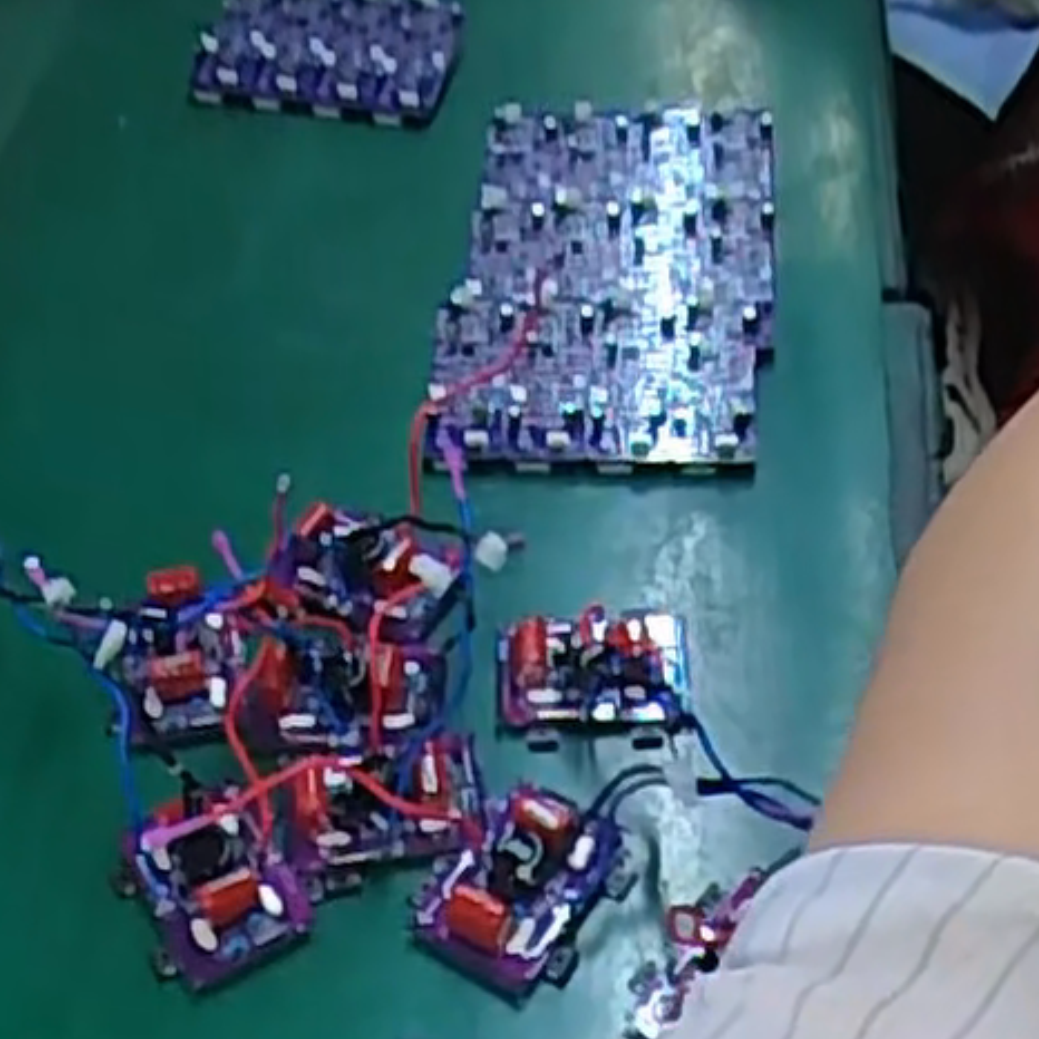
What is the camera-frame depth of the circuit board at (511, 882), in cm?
73.8
